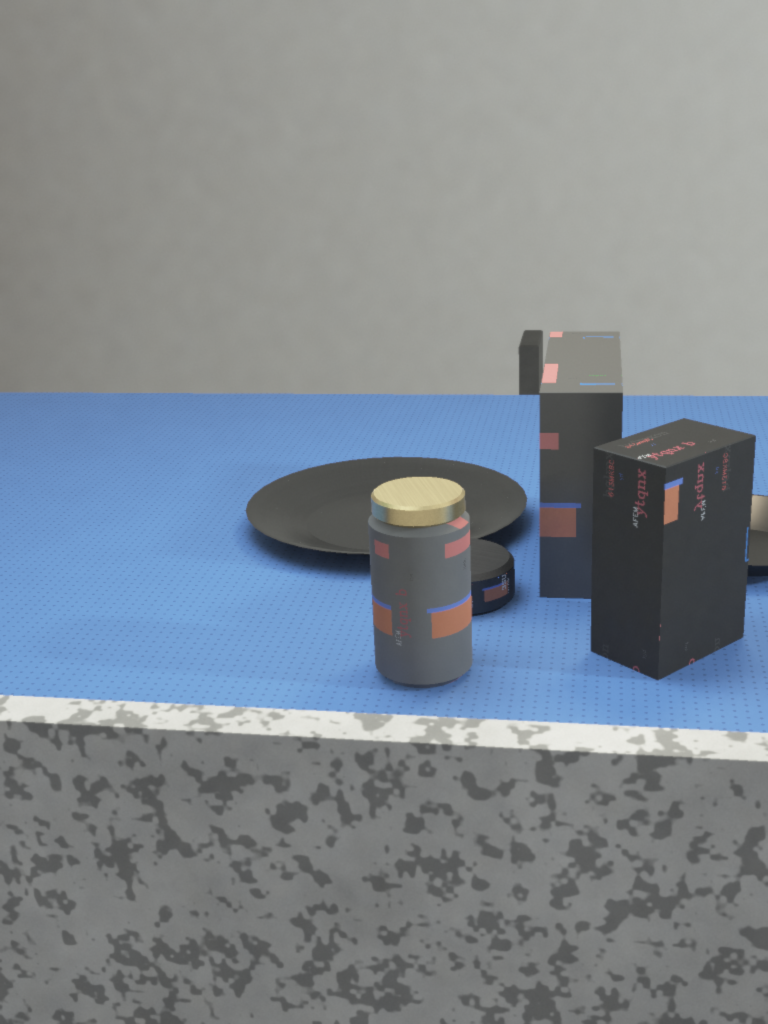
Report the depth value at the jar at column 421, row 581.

846 mm

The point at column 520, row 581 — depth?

1044 mm

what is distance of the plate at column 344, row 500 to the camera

1233 mm

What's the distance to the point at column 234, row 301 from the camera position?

3916 mm

